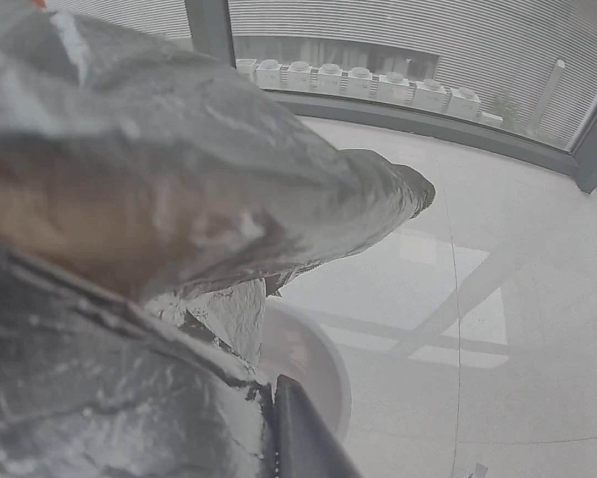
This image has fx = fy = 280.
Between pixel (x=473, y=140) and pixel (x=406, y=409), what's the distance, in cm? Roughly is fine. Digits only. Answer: 83
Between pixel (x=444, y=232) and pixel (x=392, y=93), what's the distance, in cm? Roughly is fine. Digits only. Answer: 52
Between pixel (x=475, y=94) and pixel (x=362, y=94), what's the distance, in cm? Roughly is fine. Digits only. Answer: 40
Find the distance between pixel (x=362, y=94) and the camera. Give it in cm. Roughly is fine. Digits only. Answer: 90
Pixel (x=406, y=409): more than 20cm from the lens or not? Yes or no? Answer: yes
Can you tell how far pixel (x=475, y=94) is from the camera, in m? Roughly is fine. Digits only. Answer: 0.84
